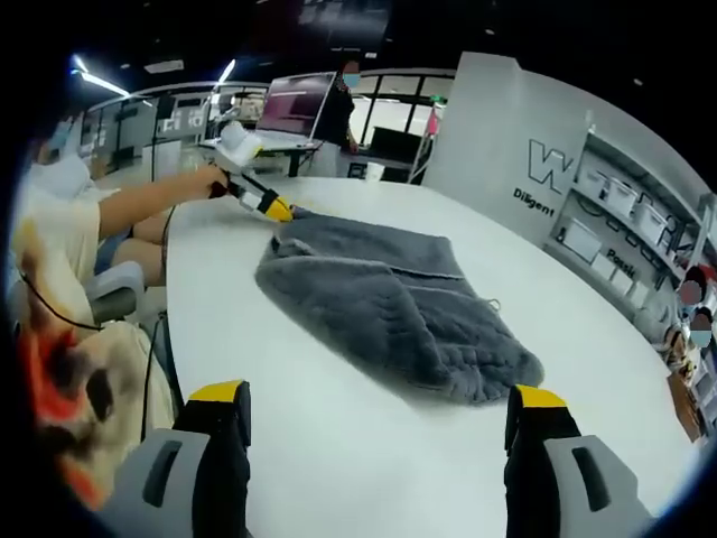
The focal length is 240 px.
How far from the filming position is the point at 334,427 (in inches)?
6.10

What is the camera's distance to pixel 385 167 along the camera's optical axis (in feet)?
8.26

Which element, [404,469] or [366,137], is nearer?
[404,469]

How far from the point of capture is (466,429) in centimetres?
17.1

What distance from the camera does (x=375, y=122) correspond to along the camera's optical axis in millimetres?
3671

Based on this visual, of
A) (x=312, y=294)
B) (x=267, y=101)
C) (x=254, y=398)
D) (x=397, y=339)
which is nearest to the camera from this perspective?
(x=254, y=398)

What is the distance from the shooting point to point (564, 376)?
0.808 ft

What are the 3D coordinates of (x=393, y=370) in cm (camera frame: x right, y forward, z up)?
(2.2, 21.4, -8.7)

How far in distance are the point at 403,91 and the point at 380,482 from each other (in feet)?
14.77

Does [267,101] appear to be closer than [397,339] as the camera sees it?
No

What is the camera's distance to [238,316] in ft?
0.72

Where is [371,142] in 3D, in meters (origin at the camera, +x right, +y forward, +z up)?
(0.017, 3.435, 2.223)

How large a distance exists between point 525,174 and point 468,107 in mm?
1017

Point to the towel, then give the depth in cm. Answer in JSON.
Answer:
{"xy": [388, 308], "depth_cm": 24.9}

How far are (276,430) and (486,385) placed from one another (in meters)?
0.20

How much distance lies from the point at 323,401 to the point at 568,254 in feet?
7.54

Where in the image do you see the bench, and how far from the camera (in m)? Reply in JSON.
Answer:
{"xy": [336, 460], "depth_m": 0.133}

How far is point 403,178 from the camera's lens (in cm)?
272.5

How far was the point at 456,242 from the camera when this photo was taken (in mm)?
572
